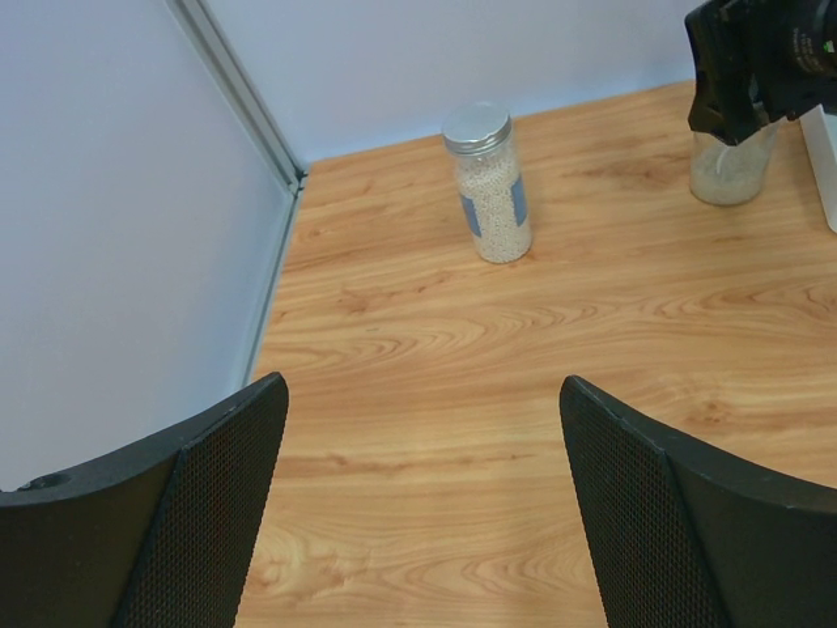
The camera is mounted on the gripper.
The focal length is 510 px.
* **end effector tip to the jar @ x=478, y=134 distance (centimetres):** 31.6
